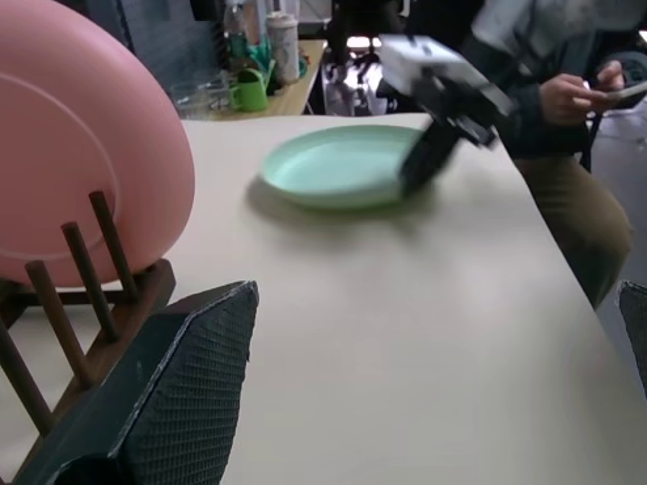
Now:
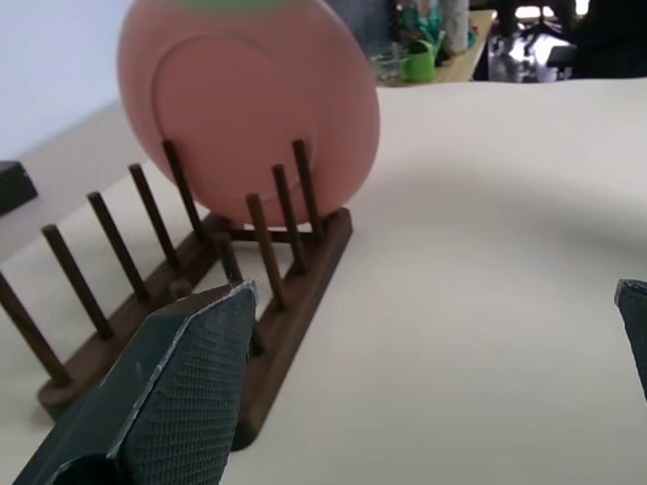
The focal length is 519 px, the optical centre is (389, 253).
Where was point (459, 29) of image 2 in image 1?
[289, 58]
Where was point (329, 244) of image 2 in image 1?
[146, 302]
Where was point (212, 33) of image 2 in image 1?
out of view
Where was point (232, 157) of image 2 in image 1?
[16, 214]
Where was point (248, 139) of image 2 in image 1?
[34, 193]
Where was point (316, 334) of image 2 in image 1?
hidden
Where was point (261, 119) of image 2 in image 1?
[49, 170]
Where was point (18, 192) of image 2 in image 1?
out of view
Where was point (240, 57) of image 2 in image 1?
[13, 100]
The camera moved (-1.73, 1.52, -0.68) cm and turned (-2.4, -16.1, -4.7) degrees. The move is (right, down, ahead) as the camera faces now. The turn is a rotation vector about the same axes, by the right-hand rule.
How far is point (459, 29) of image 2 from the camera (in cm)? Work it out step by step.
Same point in image 1: (289, 58)
Lens distortion: small
Corrected for the turn = (289, 58) rotated by (2.4, 16.1, 4.7) degrees = (453, 33)
Parallax in x = 453 - 459 = -6 px, too small to triangulate
Estimated depth ~ 129.6 cm
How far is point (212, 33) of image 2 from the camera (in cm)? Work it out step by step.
Same point in image 1: out of view, so can't triangulate
Estimated depth ~ 30.9 cm
